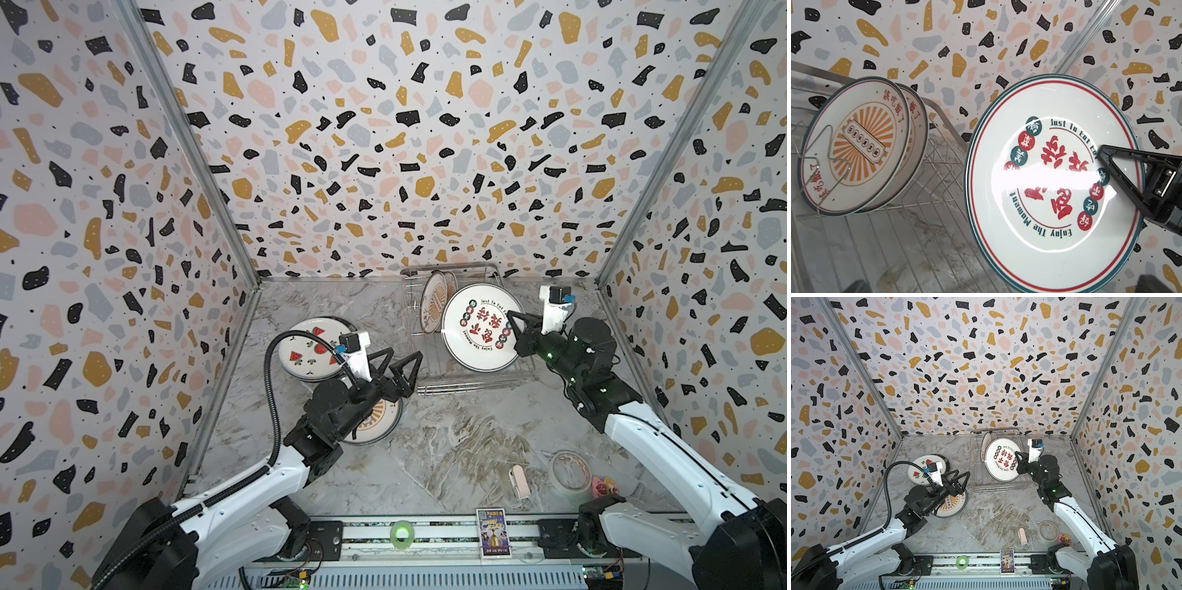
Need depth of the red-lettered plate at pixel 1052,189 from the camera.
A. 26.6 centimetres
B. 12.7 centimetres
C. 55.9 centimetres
A
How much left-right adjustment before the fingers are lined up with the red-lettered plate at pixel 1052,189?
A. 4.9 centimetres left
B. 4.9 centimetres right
B
